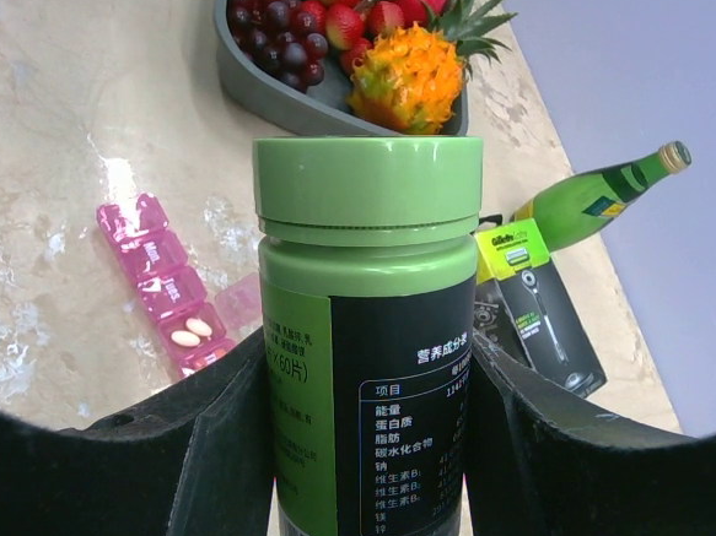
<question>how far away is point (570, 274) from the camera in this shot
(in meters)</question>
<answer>0.590 meters.</answer>
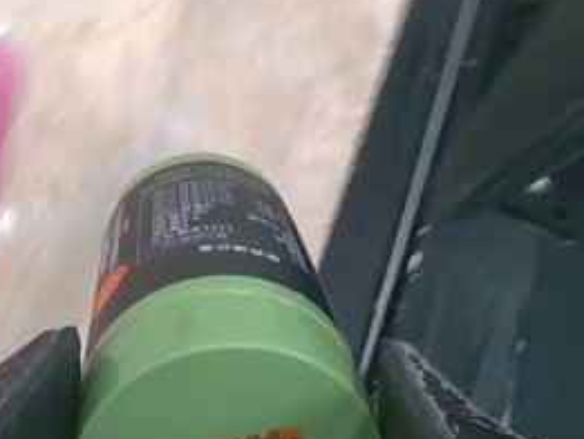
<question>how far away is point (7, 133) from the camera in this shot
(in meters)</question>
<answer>0.334 meters.</answer>
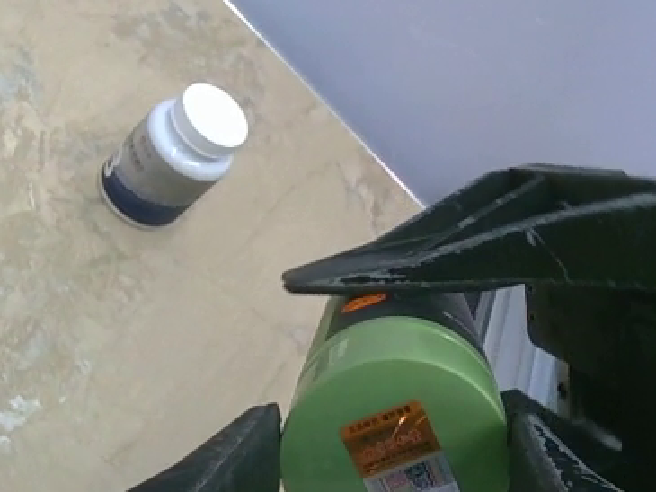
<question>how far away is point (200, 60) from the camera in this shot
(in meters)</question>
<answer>0.540 meters.</answer>
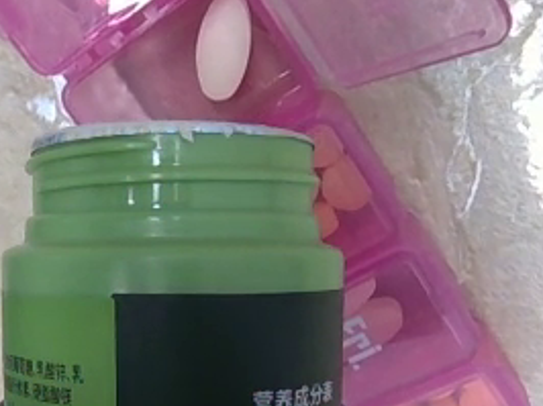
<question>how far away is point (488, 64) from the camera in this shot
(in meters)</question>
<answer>0.155 meters.</answer>
